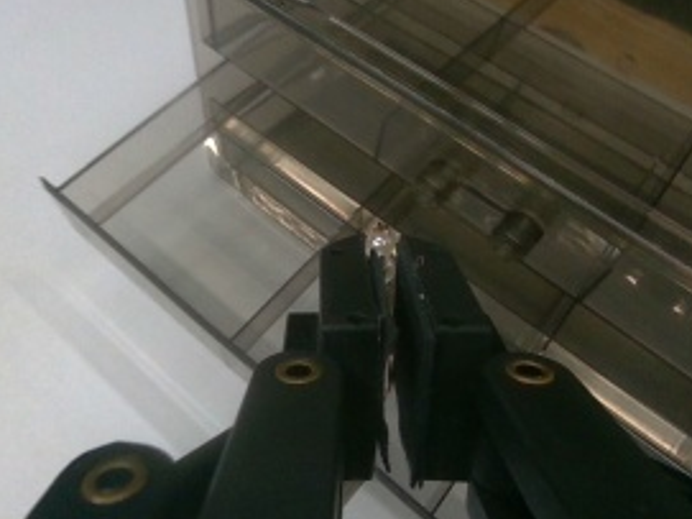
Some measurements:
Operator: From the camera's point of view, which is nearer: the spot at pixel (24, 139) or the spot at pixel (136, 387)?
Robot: The spot at pixel (136, 387)
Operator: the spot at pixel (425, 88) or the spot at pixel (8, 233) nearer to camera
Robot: The spot at pixel (425, 88)
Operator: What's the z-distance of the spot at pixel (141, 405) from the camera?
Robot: 7.8 inches
